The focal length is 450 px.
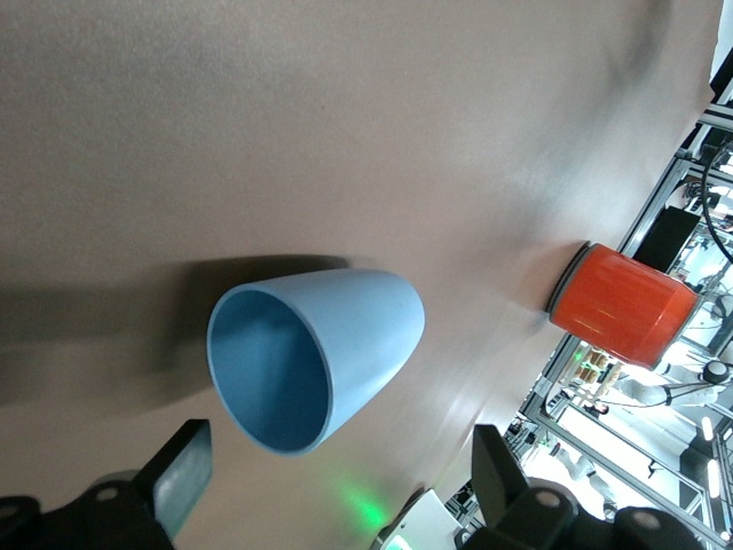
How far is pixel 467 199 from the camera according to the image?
1.170 ft

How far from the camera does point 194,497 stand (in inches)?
5.43

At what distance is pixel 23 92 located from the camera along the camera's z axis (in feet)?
0.369

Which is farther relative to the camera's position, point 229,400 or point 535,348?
point 535,348

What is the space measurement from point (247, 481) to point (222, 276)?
17.6 cm

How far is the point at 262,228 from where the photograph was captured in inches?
7.81

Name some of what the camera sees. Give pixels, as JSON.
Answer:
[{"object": "cup", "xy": [312, 358]}]

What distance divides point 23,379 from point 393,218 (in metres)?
0.203

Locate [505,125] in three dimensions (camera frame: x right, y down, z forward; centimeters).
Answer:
(10.5, -12.0, 34.3)

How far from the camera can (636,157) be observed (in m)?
0.809

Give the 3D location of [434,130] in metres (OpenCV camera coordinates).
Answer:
(0.040, -0.092, 0.272)

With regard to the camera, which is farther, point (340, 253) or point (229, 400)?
point (340, 253)

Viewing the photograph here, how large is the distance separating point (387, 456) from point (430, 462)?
241 mm

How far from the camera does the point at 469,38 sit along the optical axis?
0.252m

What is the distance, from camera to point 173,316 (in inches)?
7.24

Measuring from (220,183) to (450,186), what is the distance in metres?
0.195

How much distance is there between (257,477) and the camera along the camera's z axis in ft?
1.013
